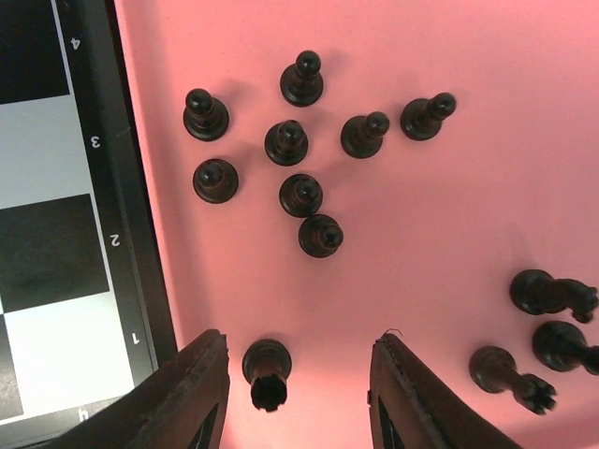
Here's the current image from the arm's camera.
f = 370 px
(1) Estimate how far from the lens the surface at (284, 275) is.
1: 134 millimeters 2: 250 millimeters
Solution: 1
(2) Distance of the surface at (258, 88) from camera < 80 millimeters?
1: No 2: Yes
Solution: 1
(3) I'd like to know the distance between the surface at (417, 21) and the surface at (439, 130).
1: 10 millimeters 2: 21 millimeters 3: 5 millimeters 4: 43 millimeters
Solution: 4
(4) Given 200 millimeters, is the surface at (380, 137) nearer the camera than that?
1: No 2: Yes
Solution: 2
